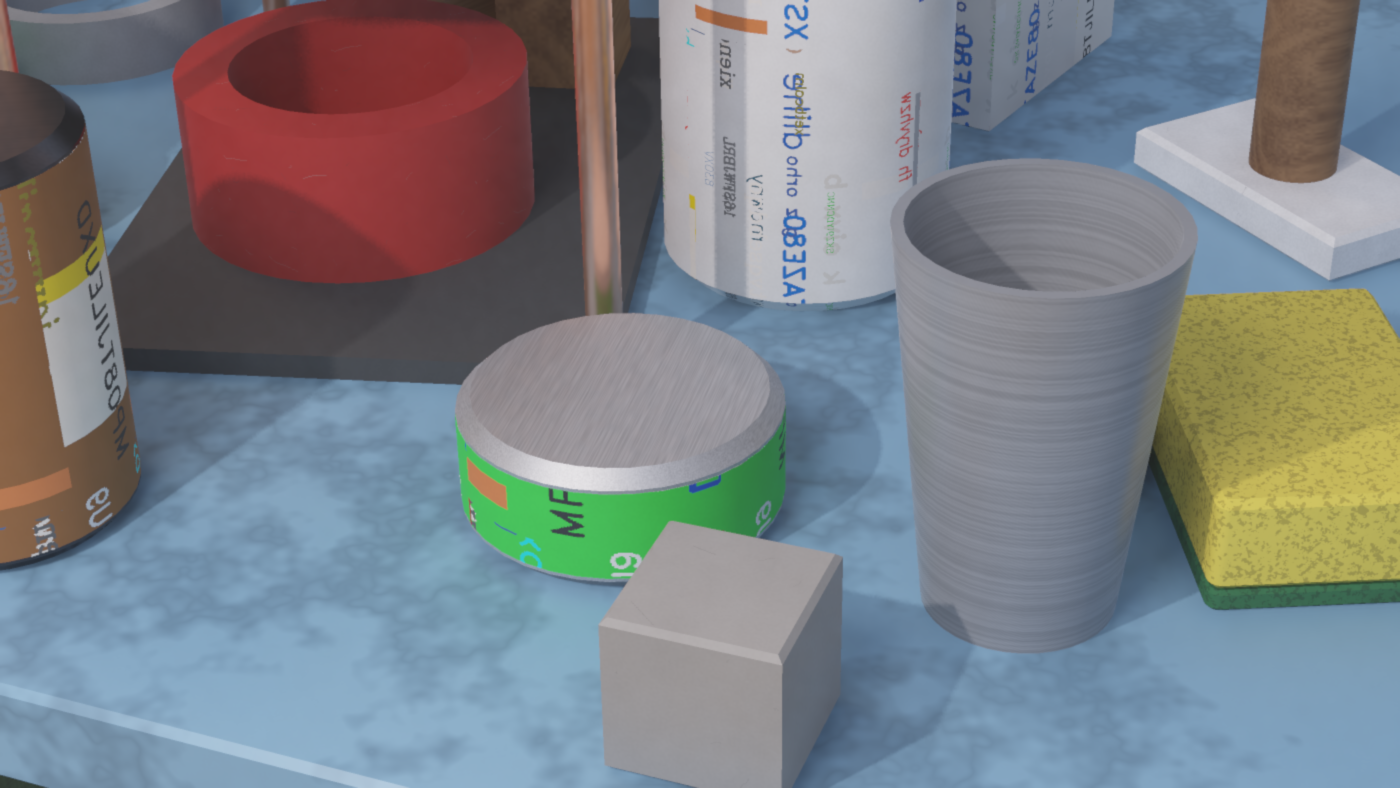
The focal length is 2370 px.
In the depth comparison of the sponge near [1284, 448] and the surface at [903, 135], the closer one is the sponge near [1284, 448].
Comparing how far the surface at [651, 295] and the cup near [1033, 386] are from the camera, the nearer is the cup near [1033, 386].
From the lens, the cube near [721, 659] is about 50.5 centimetres away.
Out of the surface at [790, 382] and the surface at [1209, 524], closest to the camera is the surface at [1209, 524].
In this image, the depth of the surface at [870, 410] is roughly 66.4 centimetres.
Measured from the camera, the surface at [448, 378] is 67.8 centimetres away.
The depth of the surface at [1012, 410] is 52.5 centimetres.
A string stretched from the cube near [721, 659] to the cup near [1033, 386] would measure 9.1 centimetres.
